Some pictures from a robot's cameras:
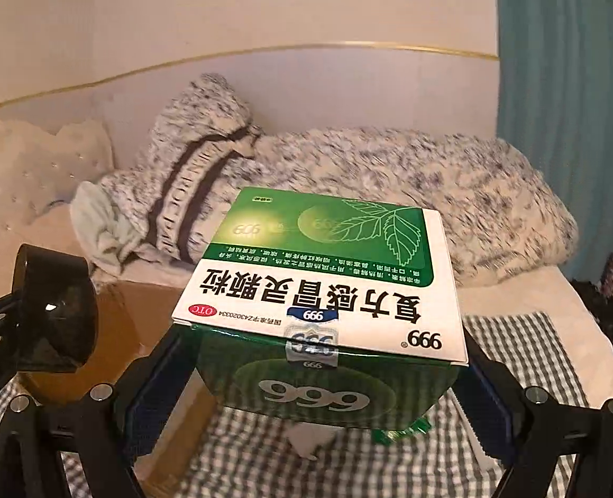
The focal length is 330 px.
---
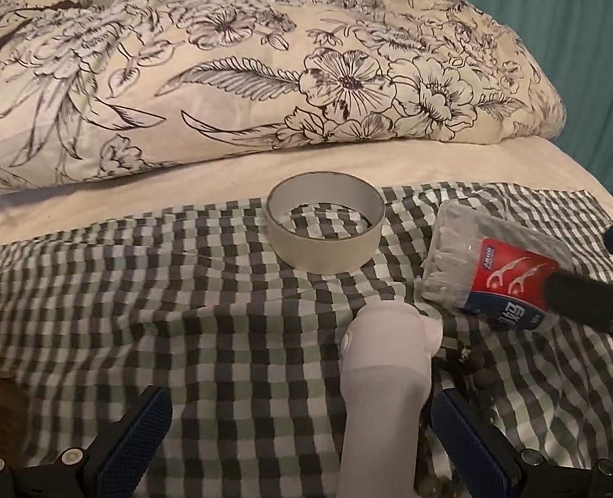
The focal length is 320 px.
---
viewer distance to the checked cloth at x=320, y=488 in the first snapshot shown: 323 mm
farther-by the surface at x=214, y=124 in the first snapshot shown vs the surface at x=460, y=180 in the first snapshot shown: 151 mm
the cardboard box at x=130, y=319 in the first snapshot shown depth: 528 mm
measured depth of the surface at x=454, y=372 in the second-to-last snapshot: 86 mm
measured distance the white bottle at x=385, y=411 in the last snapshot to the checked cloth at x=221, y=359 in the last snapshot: 90 mm
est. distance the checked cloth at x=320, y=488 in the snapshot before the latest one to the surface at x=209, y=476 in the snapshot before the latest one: 143 mm
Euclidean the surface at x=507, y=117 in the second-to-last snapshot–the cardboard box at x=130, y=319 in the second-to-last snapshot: 1459 mm
